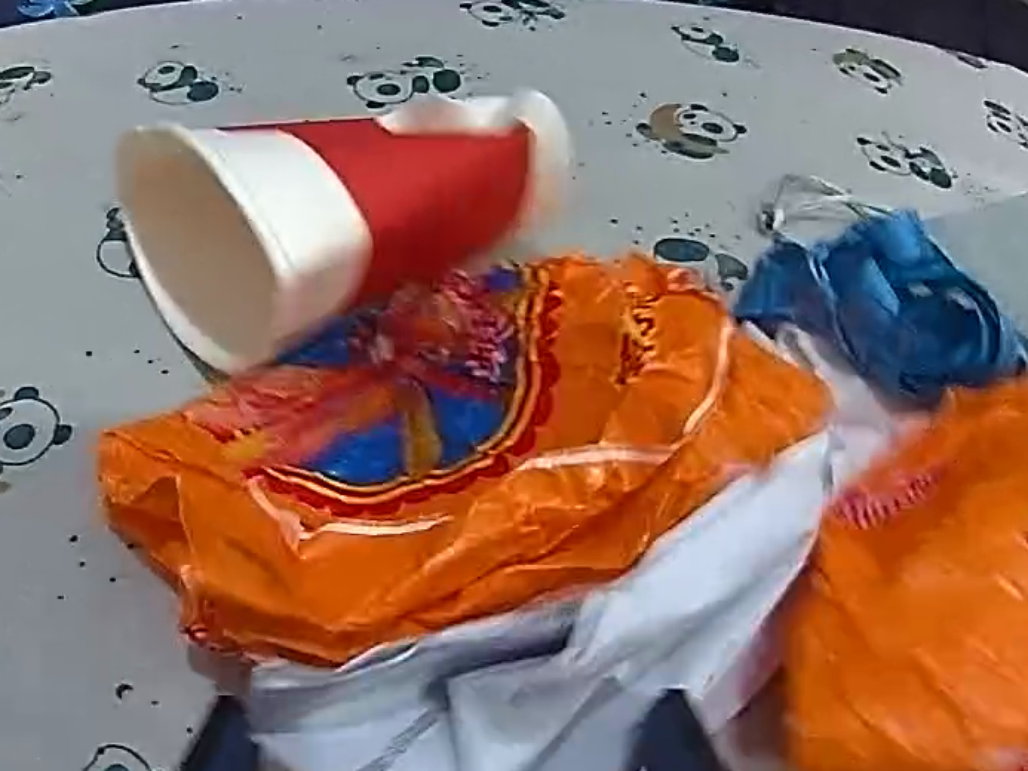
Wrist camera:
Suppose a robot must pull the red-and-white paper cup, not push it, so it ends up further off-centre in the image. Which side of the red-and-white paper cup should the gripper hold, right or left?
left

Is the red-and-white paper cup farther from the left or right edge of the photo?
right

